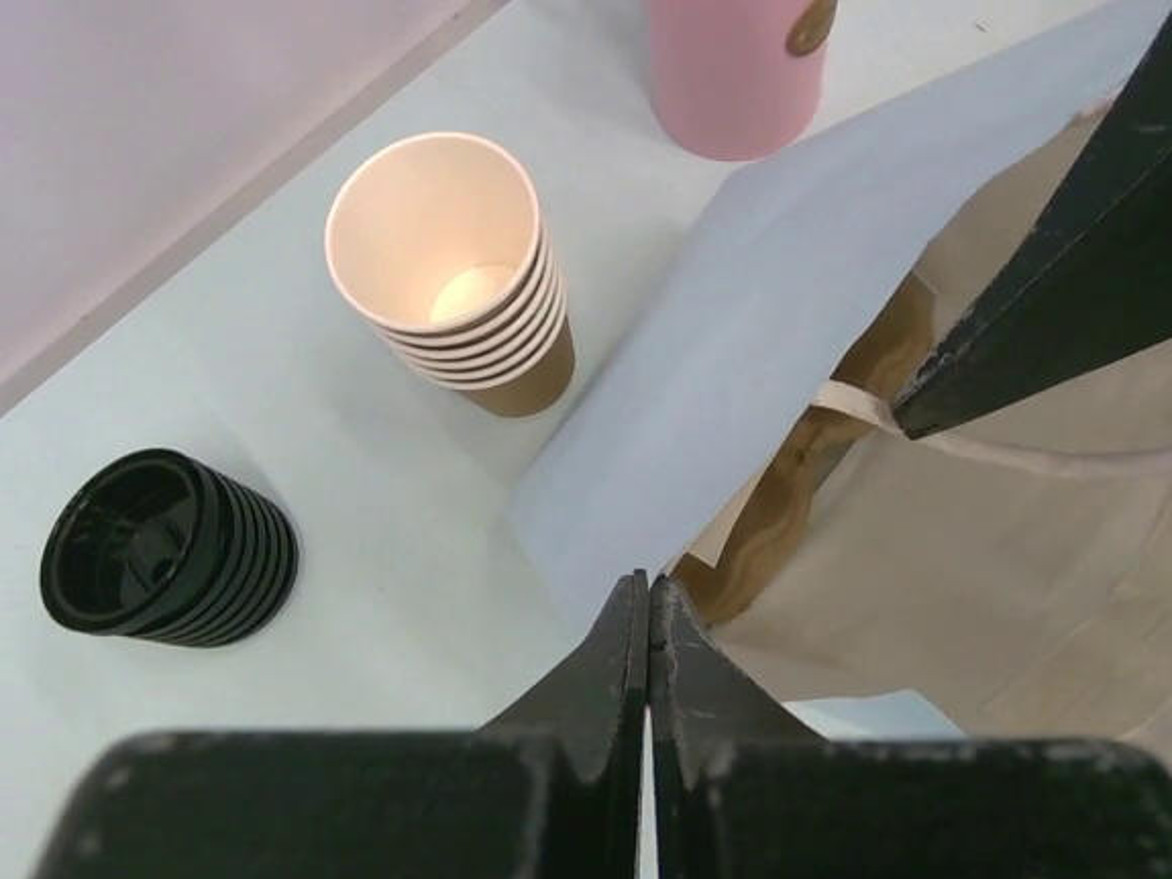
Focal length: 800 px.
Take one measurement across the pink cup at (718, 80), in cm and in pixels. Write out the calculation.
True size ~ 9.8 cm
Endpoints: (651, 80), (822, 80)
Size in the image = 822 - 651 = 171 px
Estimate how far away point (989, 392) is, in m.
0.146
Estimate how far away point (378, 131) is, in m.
0.513
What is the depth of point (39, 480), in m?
0.475
